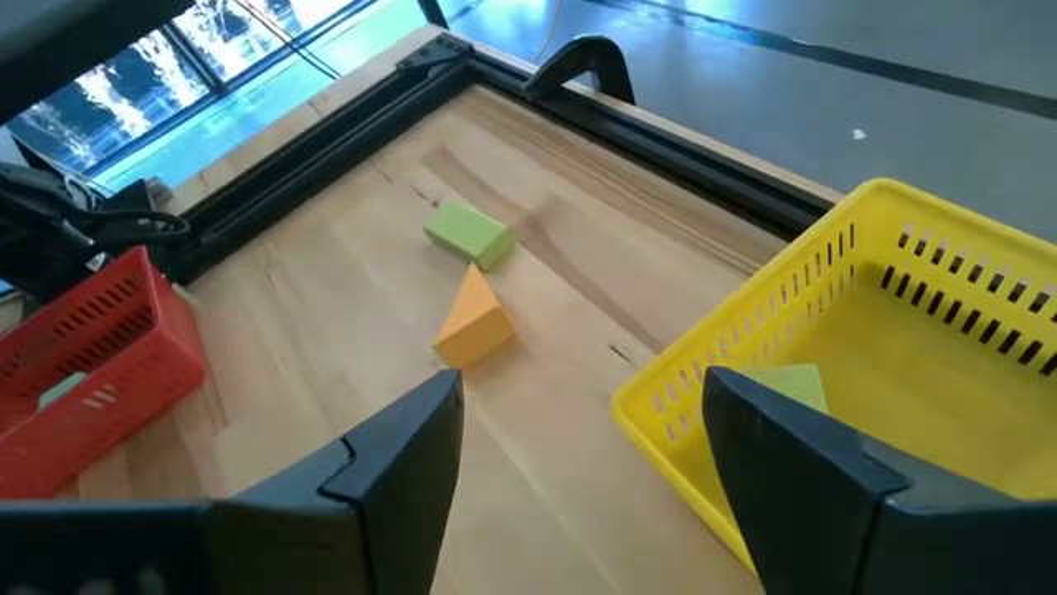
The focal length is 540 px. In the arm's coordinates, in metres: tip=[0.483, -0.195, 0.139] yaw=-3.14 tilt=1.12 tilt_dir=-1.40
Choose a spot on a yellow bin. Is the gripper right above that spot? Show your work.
Yellow bin: pixel (859, 331)
Going straight down, the gripper lands at: (682, 579)
Offset right in the image ≈ 0.098 m
Offset up in the image ≈ 0.095 m
Image right, in the arm's axes = (cos(yaw), sin(yaw)) = (cos(-3.14), sin(-3.14)) = (-1.000, -0.002)
Image up, in the arm's axes = (-sin(yaw), cos(yaw)) = (0.002, -1.000)
Move = offset right × image right + offset up × image up = 0.098 × (-1.000, -0.002) + 0.095 × (0.002, -1.000) = (-0.098, -0.095) m
New position = tip + move = (0.483, -0.195) + (-0.098, -0.095) = (0.385, -0.290) m
Length of the move = √((-0.098)² + (-0.095)²) = 0.136 m
Lined up (within 0.02 m)? 0.136 ≥ 0.02, so no
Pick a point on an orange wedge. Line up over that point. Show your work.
Orange wedge: pixel (476, 319)
Going straight down, the gripper lands at: (682, 579)
Offset right in the image ≈ -0.083 m
Offset up in the image ≈ 0.126 m
Image right, in the arm's axes = (cos(yaw), sin(yaw)) = (cos(-3.14), sin(-3.14)) = (-1.000, -0.002)
Image up, in the arm's axes = (-sin(yaw), cos(yaw)) = (0.002, -1.000)
Move = offset right × image right + offset up × image up = -0.083 × (-1.000, -0.002) + 0.126 × (0.002, -1.000) = (0.083, -0.126) m
New position = tip + move = (0.483, -0.195) + (0.083, -0.126) = (0.566, -0.321) m
Length of the move = √(0.083² + (-0.126)²) = 0.151 m
Lined up already (within 0.02 m)? 0.151 ≥ 0.02, so no
